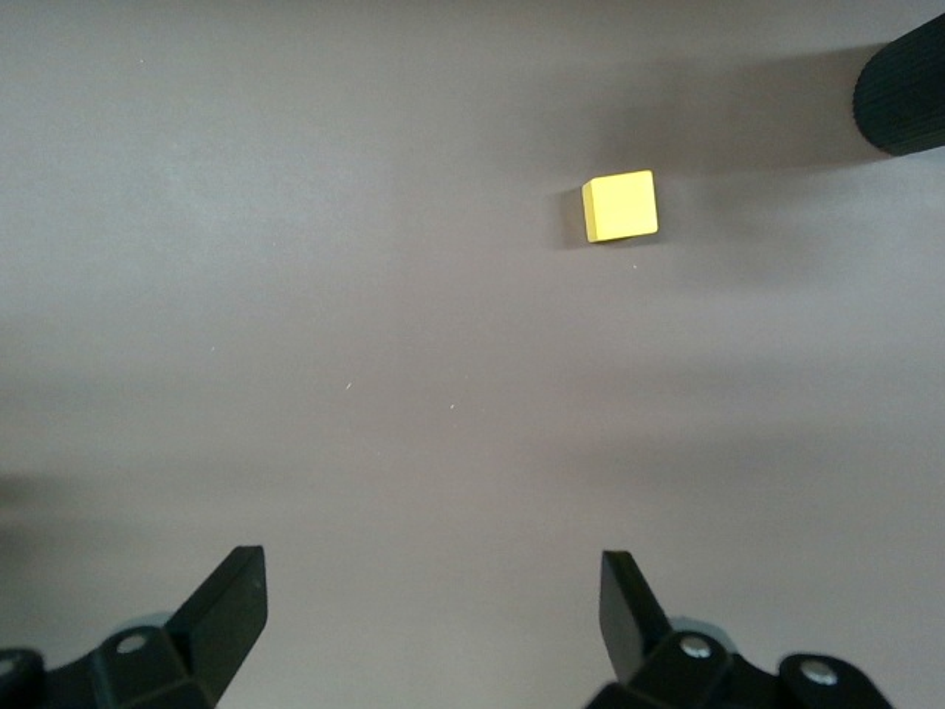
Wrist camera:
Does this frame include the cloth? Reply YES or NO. NO
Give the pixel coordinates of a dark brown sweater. I can't find the dark brown sweater in this picture.
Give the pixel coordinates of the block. (619,206)
